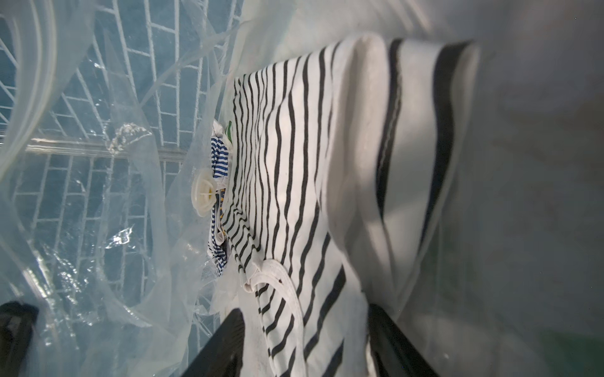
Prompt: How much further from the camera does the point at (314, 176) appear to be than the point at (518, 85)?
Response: Roughly 62 mm.

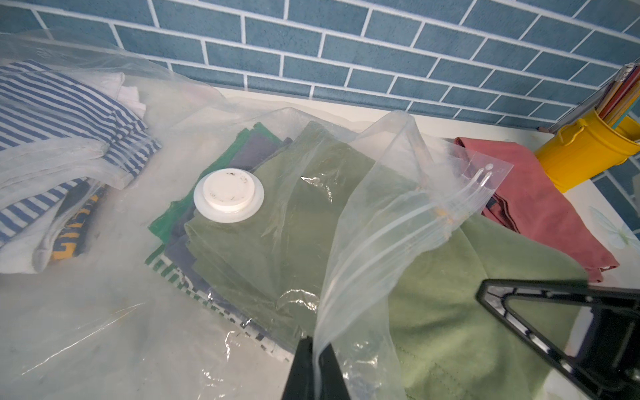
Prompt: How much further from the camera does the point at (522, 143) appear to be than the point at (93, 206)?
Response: Roughly 258 mm.

